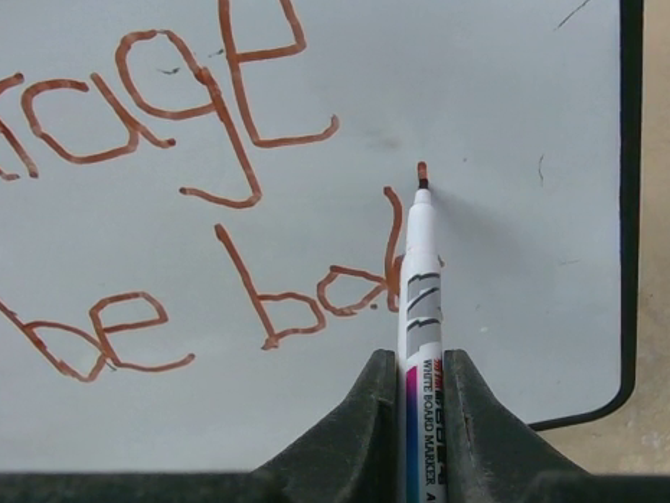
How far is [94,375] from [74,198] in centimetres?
7.8

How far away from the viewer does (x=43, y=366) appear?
0.786 feet

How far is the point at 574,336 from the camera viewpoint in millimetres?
219

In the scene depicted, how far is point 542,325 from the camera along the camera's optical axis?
0.710 feet

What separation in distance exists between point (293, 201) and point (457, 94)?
5.7 centimetres

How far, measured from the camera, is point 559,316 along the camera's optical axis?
8.40 inches

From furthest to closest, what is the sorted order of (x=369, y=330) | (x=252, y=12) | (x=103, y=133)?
(x=369, y=330), (x=103, y=133), (x=252, y=12)

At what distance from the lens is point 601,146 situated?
0.172m

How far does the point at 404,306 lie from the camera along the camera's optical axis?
0.145m

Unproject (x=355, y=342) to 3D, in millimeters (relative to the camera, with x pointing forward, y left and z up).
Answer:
(226, -8, -33)

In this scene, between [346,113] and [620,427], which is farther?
[620,427]

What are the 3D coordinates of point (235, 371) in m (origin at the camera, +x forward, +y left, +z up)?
(0.237, 0.036, -0.045)

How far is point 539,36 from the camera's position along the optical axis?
0.509 ft

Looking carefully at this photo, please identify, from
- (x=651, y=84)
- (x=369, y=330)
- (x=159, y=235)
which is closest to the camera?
(x=159, y=235)

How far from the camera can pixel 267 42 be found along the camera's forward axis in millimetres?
162

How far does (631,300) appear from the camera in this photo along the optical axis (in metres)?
0.207

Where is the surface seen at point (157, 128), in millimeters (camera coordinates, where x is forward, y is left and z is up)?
(179, 47, 32)

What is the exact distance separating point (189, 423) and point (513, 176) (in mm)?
162

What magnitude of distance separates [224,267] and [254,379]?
54mm

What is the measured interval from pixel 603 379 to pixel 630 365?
12mm

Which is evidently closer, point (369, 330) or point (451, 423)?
point (451, 423)

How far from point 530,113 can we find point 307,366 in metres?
0.122

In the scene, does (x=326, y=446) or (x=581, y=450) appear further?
(x=581, y=450)
